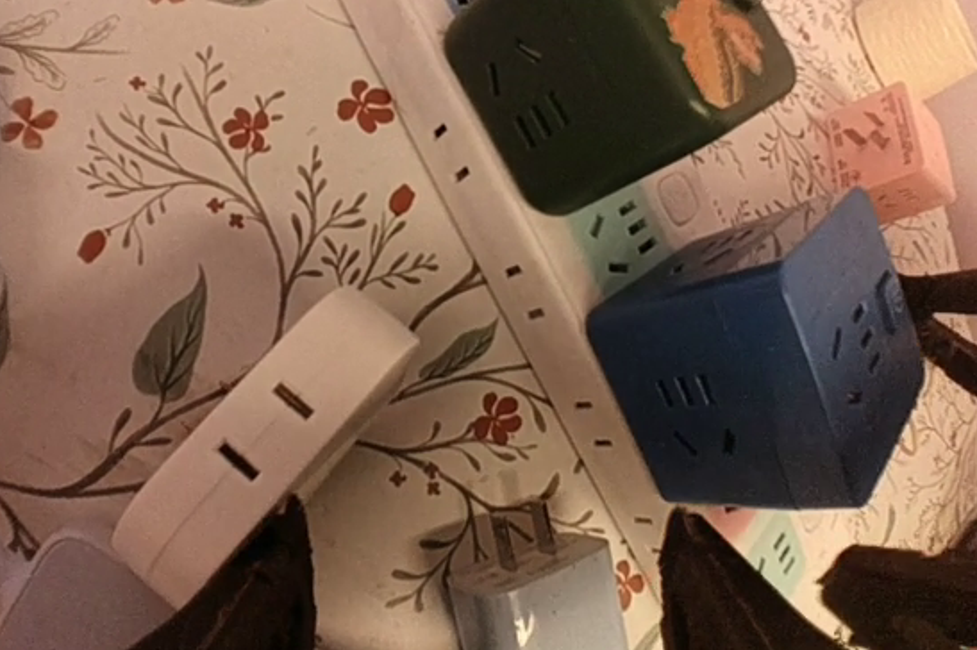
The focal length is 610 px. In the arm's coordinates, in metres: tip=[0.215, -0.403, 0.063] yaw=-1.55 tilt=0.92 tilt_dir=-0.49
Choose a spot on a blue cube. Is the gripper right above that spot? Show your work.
Blue cube: pixel (763, 361)
Where the gripper would land: (365, 509)
Error right in the picture ≈ 0.050 m
Error up in the picture ≈ 0.031 m
Picture right, in the arm's axes = (cos(yaw), sin(yaw)) = (cos(-1.55), sin(-1.55)) = (0.021, -1.000)
Picture up, in the arm's axes = (-sin(yaw), cos(yaw)) = (1.000, 0.021)
Move = error right · picture right + error up · picture up = 0.050 · (0.021, -1.000) + 0.031 · (1.000, 0.021) = (0.032, -0.049) m
Goal = tip + move = (0.215, -0.403) + (0.032, -0.049) = (0.247, -0.452) m
Distance to move = √(0.032² + (-0.049)²) = 0.059 m
Lined up (within 0.02 m)? 0.059 ≥ 0.02, so no
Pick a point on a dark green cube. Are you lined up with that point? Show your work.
Dark green cube: pixel (620, 45)
Where the gripper would land: (365, 509)
Error right in the picture ≈ 0.013 m
Error up in the picture ≈ 0.088 m
Picture right, in the arm's axes = (cos(yaw), sin(yaw)) = (cos(-1.55), sin(-1.55)) = (0.021, -1.000)
Picture up, in the arm's axes = (-sin(yaw), cos(yaw)) = (1.000, 0.021)
Move = error right · picture right + error up · picture up = 0.013 · (0.021, -1.000) + 0.088 · (1.000, 0.021) = (0.088, -0.011) m
Goal = tip + move = (0.215, -0.403) + (0.088, -0.011) = (0.303, -0.414) m
Distance to move = √(0.088² + (-0.011)²) = 0.089 m
Lined up (within 0.02 m)? 0.089 ≥ 0.02, so no
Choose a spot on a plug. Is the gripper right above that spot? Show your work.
Plug: pixel (536, 608)
Where the gripper would land: (365, 509)
Error right in the picture ≈ 0.033 m
Error up in the picture ≈ -0.024 m
Picture right, in the arm's axes = (cos(yaw), sin(yaw)) = (cos(-1.55), sin(-1.55)) = (0.021, -1.000)
Picture up, in the arm's axes = (-sin(yaw), cos(yaw)) = (1.000, 0.021)
Move = error right · picture right + error up · picture up = 0.033 · (0.021, -1.000) + (-0.024) · (1.000, 0.021) = (-0.023, -0.034) m
Goal = tip + move = (0.215, -0.403) + (-0.023, -0.034) = (0.192, -0.437) m
Distance to move = √((-0.023)² + (-0.034)²) = 0.041 m
Lined up (within 0.02 m)? 0.041 ≥ 0.02, so no
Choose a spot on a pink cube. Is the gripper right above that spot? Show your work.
Pink cube: pixel (886, 138)
Where the gripper would land: (365, 509)
Error right in the picture ≈ 0.270 m
Error up in the picture ≈ 0.164 m
Picture right, in the arm's axes = (cos(yaw), sin(yaw)) = (cos(-1.55), sin(-1.55)) = (0.021, -1.000)
Picture up, in the arm's axes = (-sin(yaw), cos(yaw)) = (1.000, 0.021)
Move = error right · picture right + error up · picture up = 0.270 · (0.021, -1.000) + 0.164 · (1.000, 0.021) = (0.170, -0.267) m
Goal = tip + move = (0.215, -0.403) + (0.170, -0.267) = (0.385, -0.670) m
Distance to move = √(0.170² + (-0.267)²) = 0.317 m
Lined up (within 0.02 m)? 0.317 ≥ 0.02, so no
